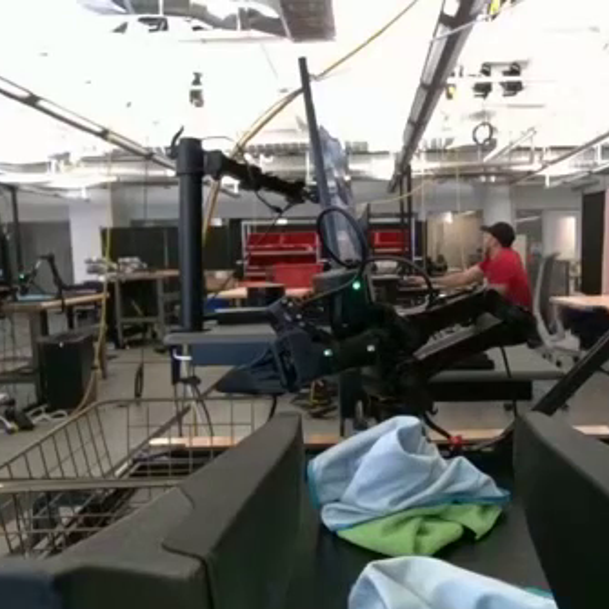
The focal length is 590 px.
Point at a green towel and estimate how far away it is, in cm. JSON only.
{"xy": [419, 529], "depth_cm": 58.3}
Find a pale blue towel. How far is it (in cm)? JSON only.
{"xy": [382, 473], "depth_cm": 59.9}
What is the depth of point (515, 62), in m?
4.928
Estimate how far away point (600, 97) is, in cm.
494.7
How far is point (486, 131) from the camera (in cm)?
507.7
